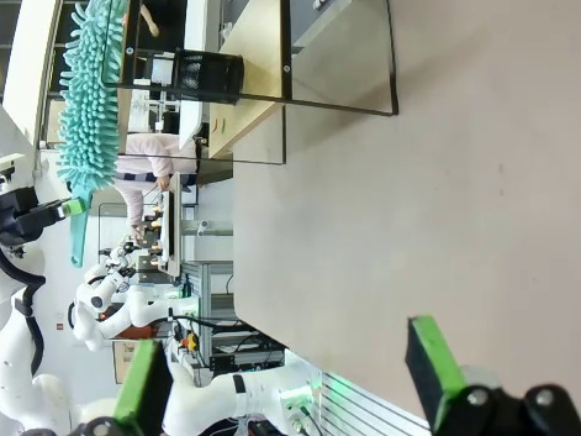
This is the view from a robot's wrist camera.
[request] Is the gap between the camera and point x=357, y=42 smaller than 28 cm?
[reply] no
